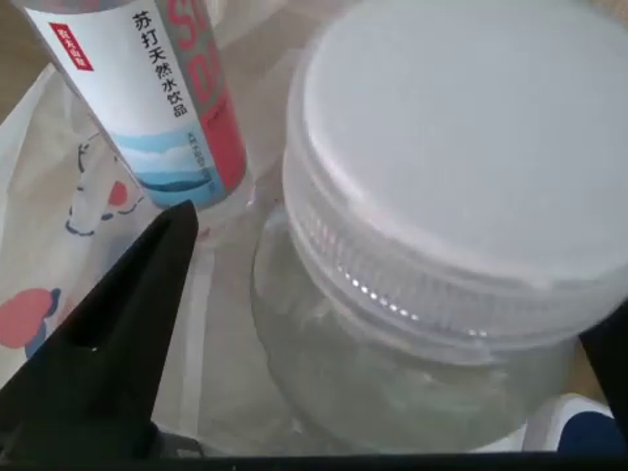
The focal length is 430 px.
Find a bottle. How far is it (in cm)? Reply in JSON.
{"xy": [130, 46], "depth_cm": 13.3}
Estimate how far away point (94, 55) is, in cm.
13.0
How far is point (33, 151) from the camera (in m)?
0.188
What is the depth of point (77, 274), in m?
0.205
